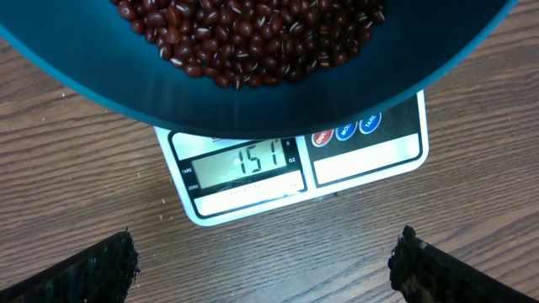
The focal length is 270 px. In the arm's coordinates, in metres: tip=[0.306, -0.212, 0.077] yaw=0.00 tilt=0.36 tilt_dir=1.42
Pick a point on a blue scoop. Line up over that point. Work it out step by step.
Blue scoop: pixel (72, 34)
Going straight down, the gripper lands at: (262, 196)
Gap right in the image ≈ -0.062 m
Gap up in the image ≈ 0.071 m
Image right, in the arm's axes = (cos(yaw), sin(yaw)) = (cos(0.00), sin(0.00)) = (1.000, 0.000)
Image up, in the arm's axes = (-sin(yaw), cos(yaw)) = (0.000, 1.000)
Move = gap right * image right + gap up * image up = -0.062 * (1.000, 0.000) + 0.071 * (0.000, 1.000) = (-0.062, 0.071) m
Goal = tip + move = (0.306, -0.212) + (-0.062, 0.071) = (0.244, -0.141) m
Length of the move = sqrt((-0.062)^2 + 0.071^2) = 0.094 m
Lined up before moving (within 0.02 m)? 0.094 >= 0.02, so no
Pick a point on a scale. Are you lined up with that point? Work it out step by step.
Scale: pixel (240, 178)
Going straight down, the gripper lands at: (262, 196)
Gap right in the image ≈ -0.013 m
Gap up in the image ≈ 0.012 m
Image right, in the arm's axes = (cos(yaw), sin(yaw)) = (cos(0.00), sin(0.00)) = (1.000, 0.000)
Image up, in the arm's axes = (-sin(yaw), cos(yaw)) = (0.000, 1.000)
Move = gap right * image right + gap up * image up = -0.013 * (1.000, 0.000) + 0.012 * (0.000, 1.000) = (-0.013, 0.012) m
Goal = tip + move = (0.306, -0.212) + (-0.013, 0.012) = (0.293, -0.200) m
Length of the move = sqrt((-0.013)^2 + 0.012^2) = 0.018 m
Lined up (within 0.02 m)? 0.018 < 0.02, so yes
